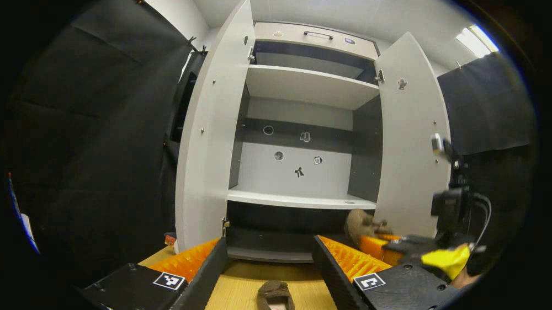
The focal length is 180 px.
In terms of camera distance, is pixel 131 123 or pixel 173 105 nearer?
pixel 131 123

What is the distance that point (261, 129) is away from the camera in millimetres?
880

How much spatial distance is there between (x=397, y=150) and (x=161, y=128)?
1294mm

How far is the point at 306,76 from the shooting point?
60.6 centimetres

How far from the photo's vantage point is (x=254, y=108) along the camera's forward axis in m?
0.877

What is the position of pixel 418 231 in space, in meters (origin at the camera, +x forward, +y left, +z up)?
(0.289, -0.354, -0.209)

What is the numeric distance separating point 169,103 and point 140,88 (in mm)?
297

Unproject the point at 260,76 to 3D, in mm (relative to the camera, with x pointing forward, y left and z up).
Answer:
(653, 62, 361)

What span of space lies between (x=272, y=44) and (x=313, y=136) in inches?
21.67

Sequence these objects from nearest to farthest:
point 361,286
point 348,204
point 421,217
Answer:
point 361,286, point 421,217, point 348,204

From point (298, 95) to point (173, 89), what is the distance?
3.048 feet

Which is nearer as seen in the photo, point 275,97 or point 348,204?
point 348,204

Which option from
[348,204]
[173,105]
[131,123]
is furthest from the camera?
[173,105]

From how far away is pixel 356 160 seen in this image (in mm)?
786

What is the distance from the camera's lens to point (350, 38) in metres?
0.604

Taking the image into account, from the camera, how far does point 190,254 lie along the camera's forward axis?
0.100 meters

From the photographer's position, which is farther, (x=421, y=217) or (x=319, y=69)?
(x=319, y=69)

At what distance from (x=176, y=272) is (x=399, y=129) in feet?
2.012

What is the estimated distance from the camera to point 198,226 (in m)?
0.286

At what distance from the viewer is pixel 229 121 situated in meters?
0.469

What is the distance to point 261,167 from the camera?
0.878 m

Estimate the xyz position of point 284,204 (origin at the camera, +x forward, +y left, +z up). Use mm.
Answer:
(524, -25, -175)

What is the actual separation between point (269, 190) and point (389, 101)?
71.4 cm
